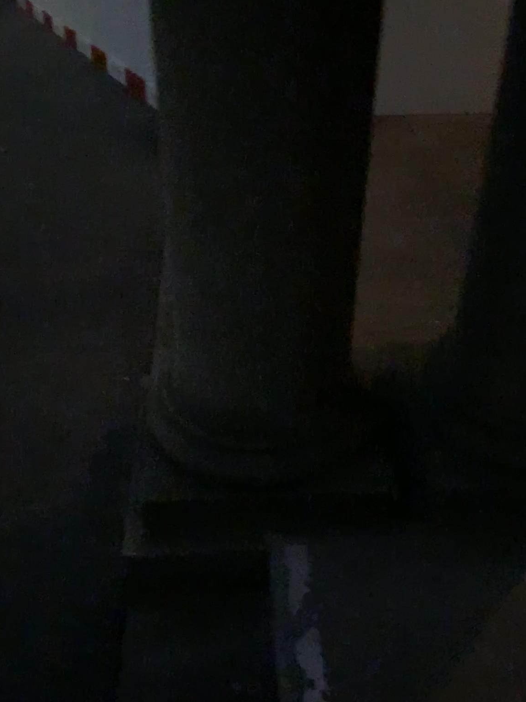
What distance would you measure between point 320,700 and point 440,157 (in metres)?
2.76

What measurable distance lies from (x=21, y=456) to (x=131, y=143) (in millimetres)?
2858

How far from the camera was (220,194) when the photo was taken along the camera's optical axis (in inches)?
51.6

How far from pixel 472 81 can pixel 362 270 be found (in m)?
1.93

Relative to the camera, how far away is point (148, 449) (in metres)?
1.72

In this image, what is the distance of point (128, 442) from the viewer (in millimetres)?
2161

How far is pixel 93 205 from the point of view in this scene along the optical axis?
3.64 meters

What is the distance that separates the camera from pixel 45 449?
216cm

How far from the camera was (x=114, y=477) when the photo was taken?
6.72ft

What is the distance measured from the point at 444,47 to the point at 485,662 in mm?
3320

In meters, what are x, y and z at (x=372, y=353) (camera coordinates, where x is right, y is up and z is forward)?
(0.31, -0.01, 2.07)

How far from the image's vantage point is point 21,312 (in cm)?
281

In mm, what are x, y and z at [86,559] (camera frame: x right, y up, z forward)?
(-435, -513, 1815)

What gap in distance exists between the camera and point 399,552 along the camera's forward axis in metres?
1.63

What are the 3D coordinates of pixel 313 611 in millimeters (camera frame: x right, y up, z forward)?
(102, -527, 1511)

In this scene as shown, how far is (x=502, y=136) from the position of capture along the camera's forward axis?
1.40 meters

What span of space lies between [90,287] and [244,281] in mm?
1691
